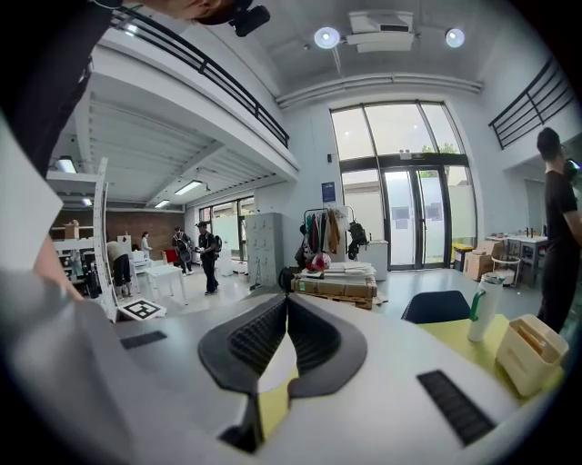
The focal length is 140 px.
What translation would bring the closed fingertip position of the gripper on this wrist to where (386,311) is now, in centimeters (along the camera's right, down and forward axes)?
(131.0, 104.3, 135.4)

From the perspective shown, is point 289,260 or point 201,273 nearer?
point 289,260

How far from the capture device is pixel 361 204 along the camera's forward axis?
3007 mm

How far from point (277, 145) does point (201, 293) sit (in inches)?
142.70

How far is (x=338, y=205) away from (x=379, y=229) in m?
1.113

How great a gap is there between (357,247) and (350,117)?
345.0 cm

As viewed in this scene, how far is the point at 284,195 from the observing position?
3.547 metres

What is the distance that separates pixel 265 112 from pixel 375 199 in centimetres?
316.3

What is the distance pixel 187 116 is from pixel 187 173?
207.1 cm

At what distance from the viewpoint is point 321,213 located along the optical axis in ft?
9.106

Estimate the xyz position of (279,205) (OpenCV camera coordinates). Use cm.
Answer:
(-24.5, -63.5, 361.2)

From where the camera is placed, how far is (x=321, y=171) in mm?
3092

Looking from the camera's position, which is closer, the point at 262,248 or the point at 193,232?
the point at 262,248

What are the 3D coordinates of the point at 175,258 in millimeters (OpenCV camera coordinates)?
(-4934, 1255, 4916)

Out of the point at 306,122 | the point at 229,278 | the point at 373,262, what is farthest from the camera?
the point at 229,278

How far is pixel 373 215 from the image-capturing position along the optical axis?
9.494 ft

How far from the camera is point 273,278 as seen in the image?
321.4 centimetres

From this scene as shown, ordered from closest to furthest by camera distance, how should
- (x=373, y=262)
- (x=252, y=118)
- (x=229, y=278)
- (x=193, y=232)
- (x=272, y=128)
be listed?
(x=252, y=118), (x=373, y=262), (x=272, y=128), (x=229, y=278), (x=193, y=232)

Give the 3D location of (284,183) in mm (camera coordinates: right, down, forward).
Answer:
(-123, -1210, 3533)

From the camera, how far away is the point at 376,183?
2.842 m

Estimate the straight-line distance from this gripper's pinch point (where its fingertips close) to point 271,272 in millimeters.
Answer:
3303

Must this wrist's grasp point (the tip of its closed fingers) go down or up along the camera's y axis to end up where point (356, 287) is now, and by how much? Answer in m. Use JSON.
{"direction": "down", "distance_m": 0.754}

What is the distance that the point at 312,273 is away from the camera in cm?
210.4

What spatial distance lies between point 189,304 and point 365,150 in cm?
527.9

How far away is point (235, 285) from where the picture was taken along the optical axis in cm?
330.5

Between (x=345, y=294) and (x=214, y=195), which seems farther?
(x=214, y=195)

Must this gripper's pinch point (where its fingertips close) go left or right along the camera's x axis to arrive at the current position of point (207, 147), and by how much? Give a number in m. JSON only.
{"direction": "left", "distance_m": 1.322}
